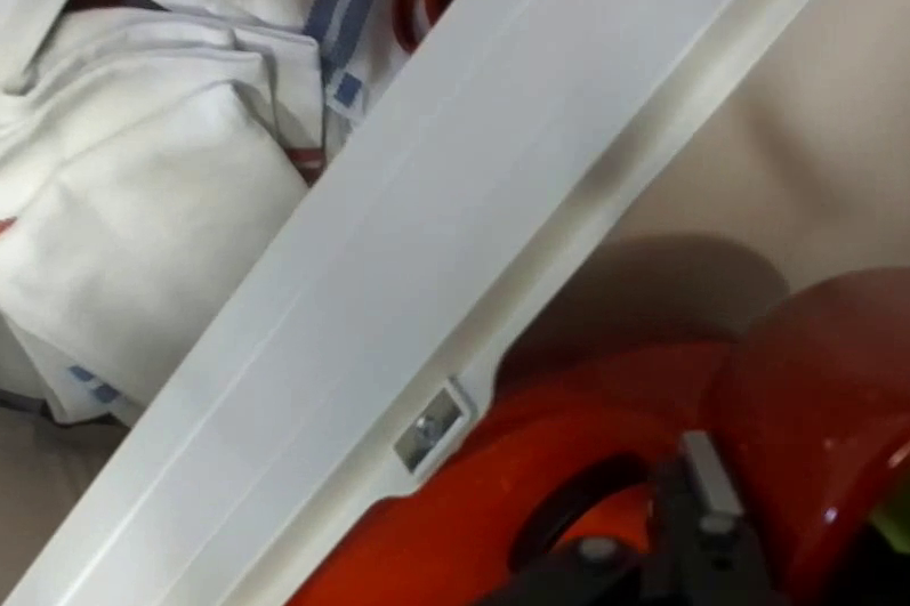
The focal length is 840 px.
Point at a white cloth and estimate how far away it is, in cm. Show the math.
Location: (121, 259)
Edge pixels: (46, 343), (235, 90)
Span in pixels = √((235 − 46)² + (343 − 90)²) = 316 px
True span ≈ 13.7 cm
Distance from the camera = focal length × true span / span in pixels = 840 × 13.7 / 316 = 36.4 cm
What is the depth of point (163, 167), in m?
0.368
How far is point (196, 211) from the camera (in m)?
0.388
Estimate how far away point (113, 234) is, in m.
0.375
